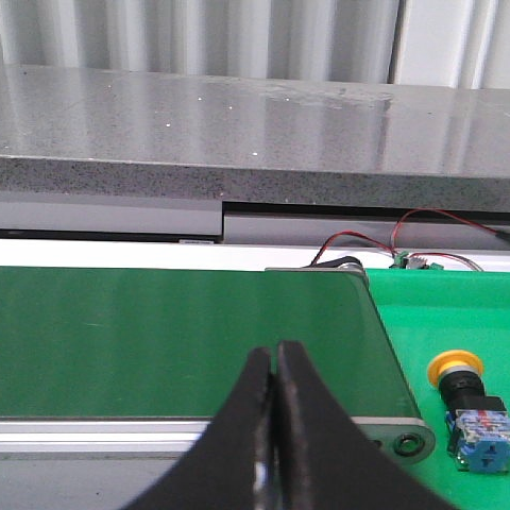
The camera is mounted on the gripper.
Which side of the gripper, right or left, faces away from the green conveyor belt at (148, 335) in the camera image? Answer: Right
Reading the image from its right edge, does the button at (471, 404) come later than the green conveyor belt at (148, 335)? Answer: No
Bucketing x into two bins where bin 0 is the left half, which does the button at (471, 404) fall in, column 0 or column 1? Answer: Column 1
